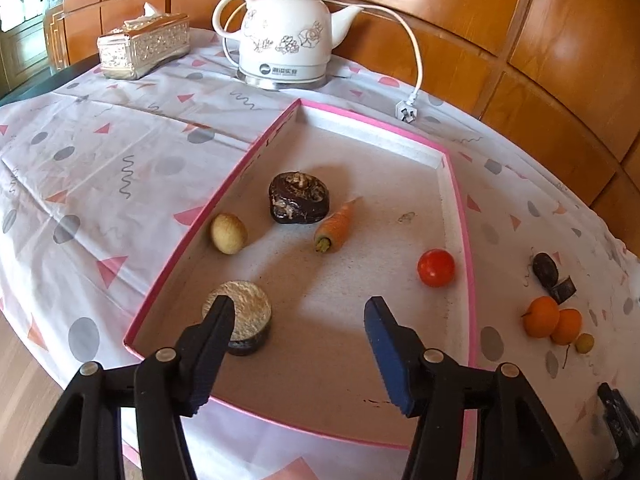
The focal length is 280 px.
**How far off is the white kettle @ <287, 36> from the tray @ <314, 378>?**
~15.4 in.

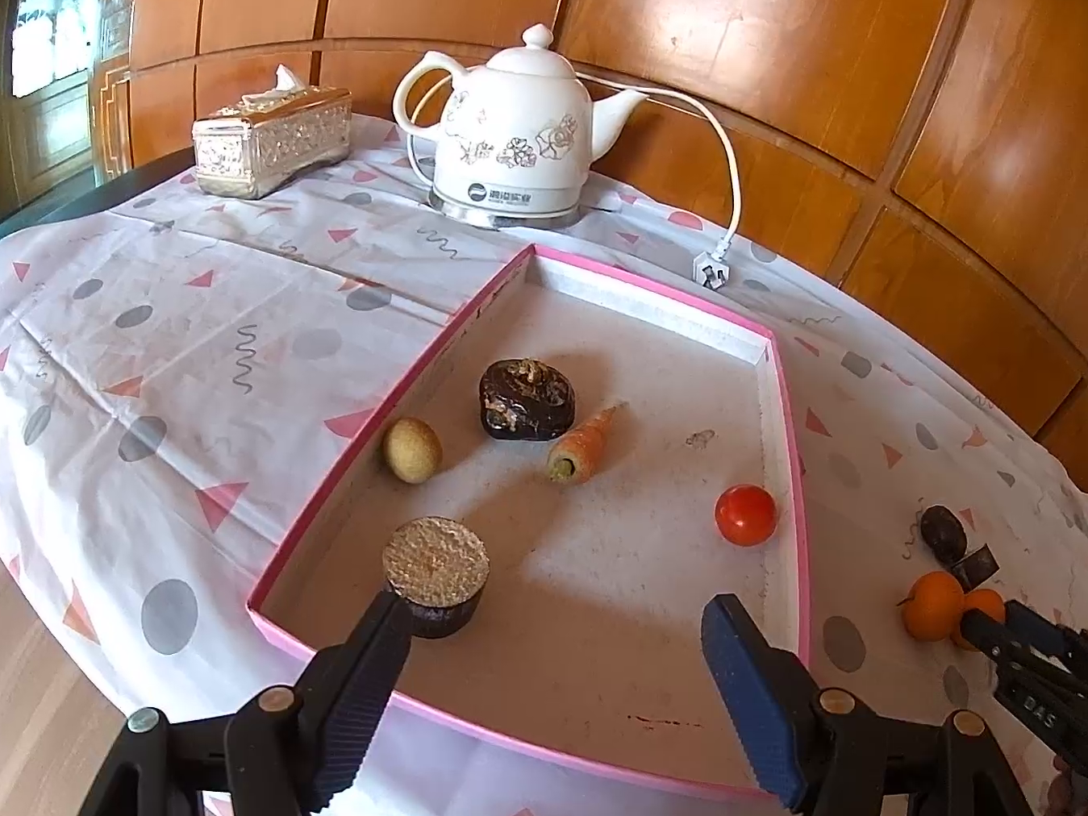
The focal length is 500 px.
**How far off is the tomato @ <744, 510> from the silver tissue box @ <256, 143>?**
~20.9 in.

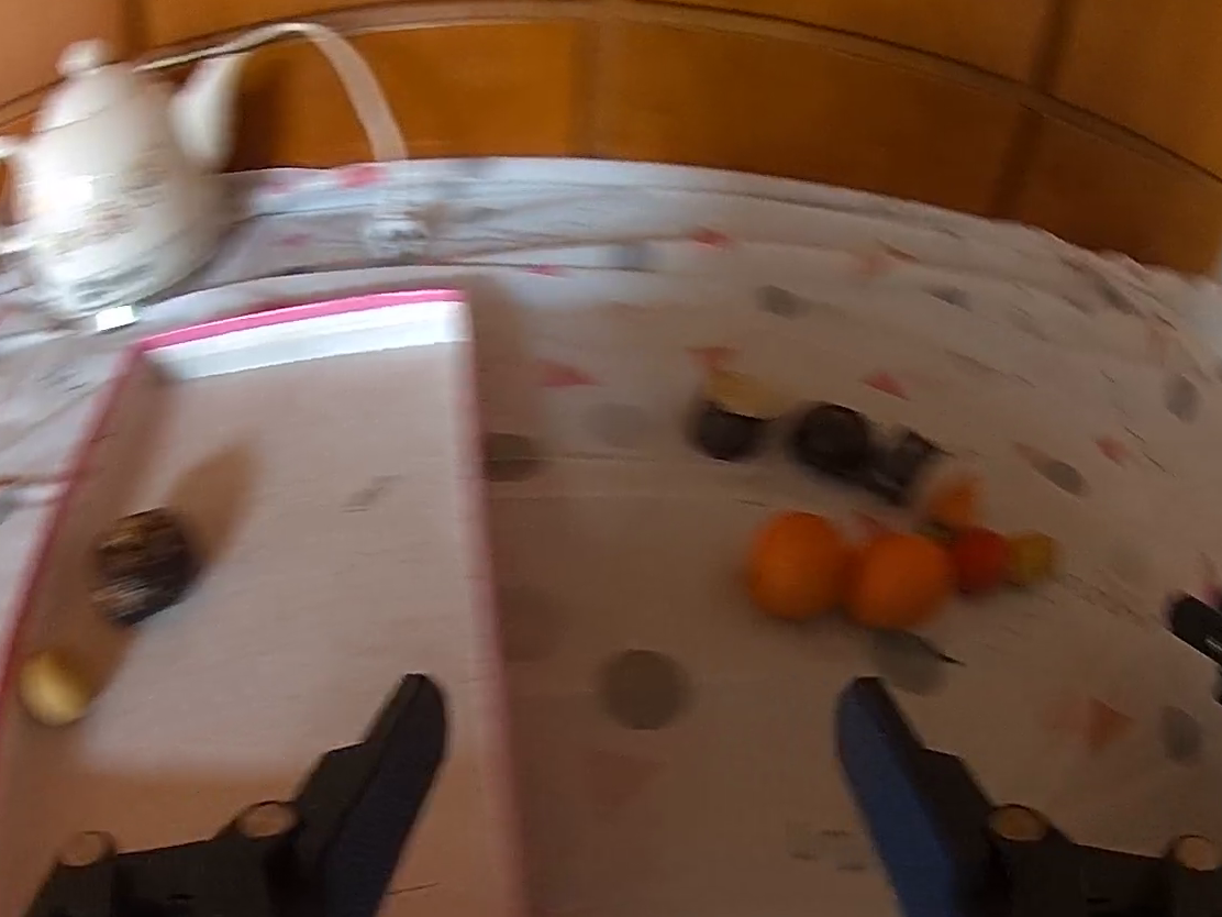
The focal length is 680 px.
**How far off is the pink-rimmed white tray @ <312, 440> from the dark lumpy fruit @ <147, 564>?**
~3.9 in.

